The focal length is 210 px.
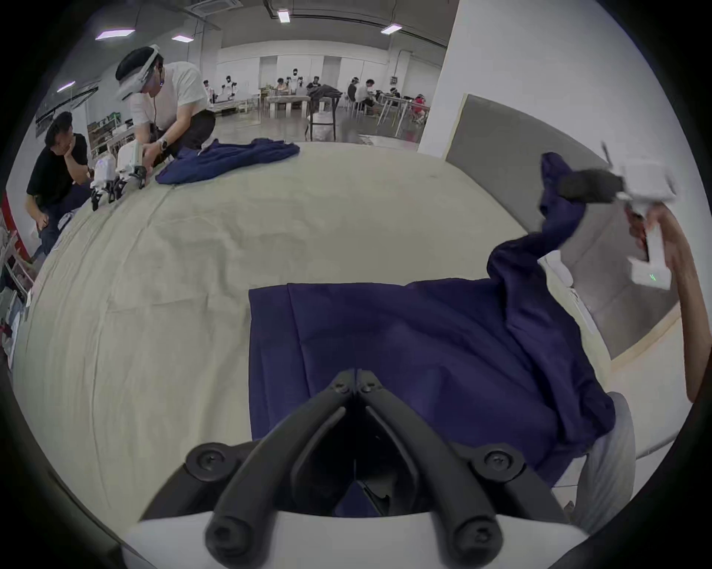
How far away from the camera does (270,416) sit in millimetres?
171

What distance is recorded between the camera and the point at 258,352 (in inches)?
8.16

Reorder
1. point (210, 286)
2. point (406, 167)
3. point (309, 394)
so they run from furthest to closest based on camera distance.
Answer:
point (406, 167) > point (210, 286) > point (309, 394)

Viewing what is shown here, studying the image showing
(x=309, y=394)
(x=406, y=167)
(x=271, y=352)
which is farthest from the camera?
(x=406, y=167)

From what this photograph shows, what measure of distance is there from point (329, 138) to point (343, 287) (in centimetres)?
296.5

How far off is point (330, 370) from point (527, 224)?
0.776 metres

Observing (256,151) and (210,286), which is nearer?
(210,286)

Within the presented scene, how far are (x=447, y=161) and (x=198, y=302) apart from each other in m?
1.140

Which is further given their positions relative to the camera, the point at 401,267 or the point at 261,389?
the point at 401,267

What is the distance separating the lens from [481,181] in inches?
28.32

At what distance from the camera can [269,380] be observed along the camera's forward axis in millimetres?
191

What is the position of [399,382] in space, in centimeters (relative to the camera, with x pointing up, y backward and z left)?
(-9.7, -19.5, -4.4)

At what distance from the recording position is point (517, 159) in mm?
518

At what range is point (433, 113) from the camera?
3.329ft

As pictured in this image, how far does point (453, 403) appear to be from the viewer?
0.184 m

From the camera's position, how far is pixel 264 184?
17.37 inches

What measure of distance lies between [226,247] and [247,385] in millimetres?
224

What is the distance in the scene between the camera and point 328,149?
67.7cm

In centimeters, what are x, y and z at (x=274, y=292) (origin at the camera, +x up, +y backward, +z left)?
(-0.8, -24.5, 10.0)

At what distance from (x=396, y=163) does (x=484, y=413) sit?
0.765 meters

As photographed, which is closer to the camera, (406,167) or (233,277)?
(233,277)

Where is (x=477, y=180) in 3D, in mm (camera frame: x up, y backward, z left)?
(448, -734, -520)

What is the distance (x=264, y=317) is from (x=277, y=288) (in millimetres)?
40
